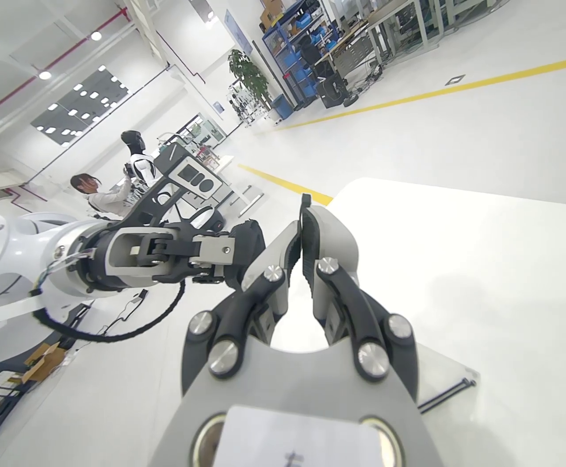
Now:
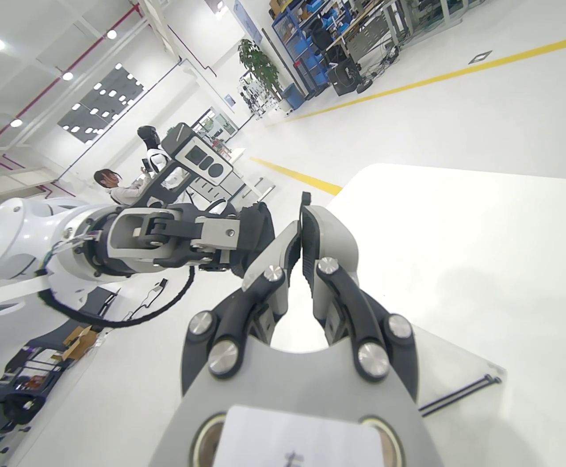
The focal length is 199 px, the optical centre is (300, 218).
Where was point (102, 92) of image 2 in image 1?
[83, 93]
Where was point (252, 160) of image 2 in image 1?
[240, 168]
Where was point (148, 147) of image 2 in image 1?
[132, 153]
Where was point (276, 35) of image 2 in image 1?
[266, 48]
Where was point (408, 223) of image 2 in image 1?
[393, 236]
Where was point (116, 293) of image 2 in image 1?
[89, 306]
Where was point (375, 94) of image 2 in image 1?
[361, 108]
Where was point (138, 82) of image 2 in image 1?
[122, 85]
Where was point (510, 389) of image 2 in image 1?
[484, 391]
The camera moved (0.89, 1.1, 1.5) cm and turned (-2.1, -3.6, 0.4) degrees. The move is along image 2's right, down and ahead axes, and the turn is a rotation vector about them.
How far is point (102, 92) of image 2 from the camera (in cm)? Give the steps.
In image 1: (83, 93)
Lens distortion: small
With the camera's turn undone = (83, 93) rotated by (2.1, 3.6, -0.4) degrees = (103, 92)
Parallax in x = 103 - 102 = 1 px, too small to triangulate
Depth ≈ 547.6 cm
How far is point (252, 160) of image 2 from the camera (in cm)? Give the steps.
In image 1: (240, 168)
Lens distortion: small
With the camera's turn undone = (240, 168) rotated by (2.1, 3.6, -0.4) degrees = (253, 161)
Parallax in x = 253 - 252 = 1 px, too small to triangulate
Depth ≈ 471.8 cm
